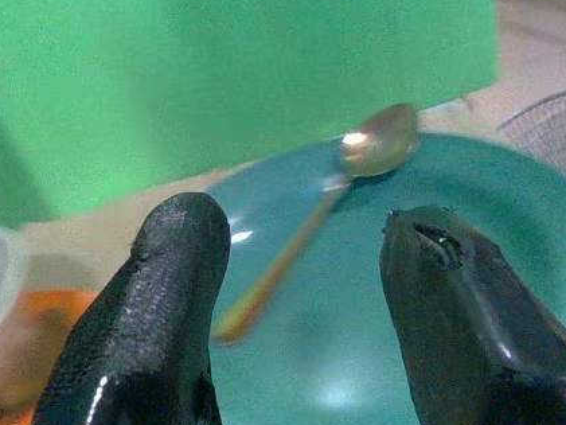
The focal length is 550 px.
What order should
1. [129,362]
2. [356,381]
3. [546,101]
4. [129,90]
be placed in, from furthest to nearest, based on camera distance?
[546,101] → [129,90] → [356,381] → [129,362]

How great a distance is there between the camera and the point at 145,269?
7.1 centimetres

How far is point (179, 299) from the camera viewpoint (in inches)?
2.66

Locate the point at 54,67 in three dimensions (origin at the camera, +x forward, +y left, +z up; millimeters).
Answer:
(379, 163, 103)

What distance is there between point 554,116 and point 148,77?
622mm

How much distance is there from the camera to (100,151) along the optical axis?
0.417 m

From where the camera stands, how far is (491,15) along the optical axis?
1.327 feet

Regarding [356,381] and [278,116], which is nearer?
[356,381]

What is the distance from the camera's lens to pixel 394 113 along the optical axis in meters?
0.344

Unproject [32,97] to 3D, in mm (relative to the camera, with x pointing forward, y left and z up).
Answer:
(388, 183, 84)

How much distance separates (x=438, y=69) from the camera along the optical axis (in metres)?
0.421

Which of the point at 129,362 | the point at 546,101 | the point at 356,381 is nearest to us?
the point at 129,362

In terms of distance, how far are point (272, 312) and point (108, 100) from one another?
21.8cm

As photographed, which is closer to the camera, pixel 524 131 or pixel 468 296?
pixel 468 296

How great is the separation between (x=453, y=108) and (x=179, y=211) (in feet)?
1.238

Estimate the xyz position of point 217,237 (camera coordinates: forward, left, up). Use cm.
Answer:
(9.2, 1.1, -0.4)

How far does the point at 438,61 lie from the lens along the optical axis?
0.417 metres

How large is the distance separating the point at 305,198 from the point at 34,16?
22.3 centimetres

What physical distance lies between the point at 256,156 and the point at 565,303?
0.270 meters

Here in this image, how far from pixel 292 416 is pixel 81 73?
0.282m

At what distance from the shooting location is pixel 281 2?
1.235 feet

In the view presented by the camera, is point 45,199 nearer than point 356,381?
No

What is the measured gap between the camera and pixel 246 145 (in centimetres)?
43.1
